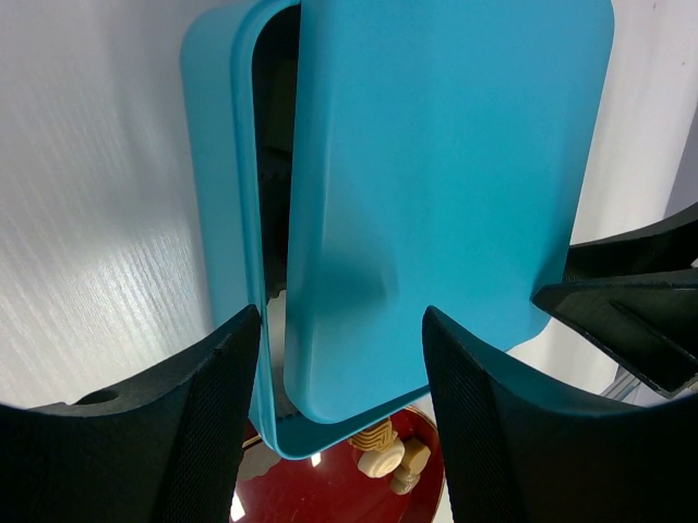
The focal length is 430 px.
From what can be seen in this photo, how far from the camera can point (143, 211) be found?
6.72 inches

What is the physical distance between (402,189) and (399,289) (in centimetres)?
3.9

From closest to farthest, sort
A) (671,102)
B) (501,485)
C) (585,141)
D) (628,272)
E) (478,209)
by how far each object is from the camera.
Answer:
(501,485) < (478,209) < (585,141) < (628,272) < (671,102)

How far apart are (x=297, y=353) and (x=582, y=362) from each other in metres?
0.502

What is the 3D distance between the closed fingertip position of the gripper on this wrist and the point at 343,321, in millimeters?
6

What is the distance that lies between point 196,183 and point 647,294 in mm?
218

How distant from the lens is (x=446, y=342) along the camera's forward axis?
11.4 centimetres

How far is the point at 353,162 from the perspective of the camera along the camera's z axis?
135 mm

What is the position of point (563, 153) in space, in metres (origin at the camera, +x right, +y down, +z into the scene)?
(0.102, -0.053, 0.204)

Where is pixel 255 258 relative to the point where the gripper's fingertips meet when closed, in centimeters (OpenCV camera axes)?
(-2.7, -2.0, -1.0)

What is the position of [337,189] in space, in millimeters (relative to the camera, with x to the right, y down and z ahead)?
(-4, -24, 135)

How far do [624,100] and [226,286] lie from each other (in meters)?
0.372

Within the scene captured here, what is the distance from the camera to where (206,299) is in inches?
7.92

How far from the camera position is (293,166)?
0.134m

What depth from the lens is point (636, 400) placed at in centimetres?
72.5

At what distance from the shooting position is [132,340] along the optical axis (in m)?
0.188

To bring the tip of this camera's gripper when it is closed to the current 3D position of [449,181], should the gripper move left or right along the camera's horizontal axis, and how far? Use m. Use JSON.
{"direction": "right", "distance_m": 0.041}

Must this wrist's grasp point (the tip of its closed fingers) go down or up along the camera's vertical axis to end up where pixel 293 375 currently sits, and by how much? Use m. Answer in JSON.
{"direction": "down", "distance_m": 0.023}

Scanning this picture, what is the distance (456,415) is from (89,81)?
6.20 inches

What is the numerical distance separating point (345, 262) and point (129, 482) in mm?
96

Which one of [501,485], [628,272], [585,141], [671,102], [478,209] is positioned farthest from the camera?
[671,102]

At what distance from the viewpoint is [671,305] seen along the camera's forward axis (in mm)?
207

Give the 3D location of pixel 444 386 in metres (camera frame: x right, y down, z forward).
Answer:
(0.026, 0.033, 0.116)

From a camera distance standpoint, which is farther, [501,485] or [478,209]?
[478,209]

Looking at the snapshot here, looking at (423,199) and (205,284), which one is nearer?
(423,199)

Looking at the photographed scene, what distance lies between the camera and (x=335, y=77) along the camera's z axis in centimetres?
12.1

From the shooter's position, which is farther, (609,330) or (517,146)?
(609,330)
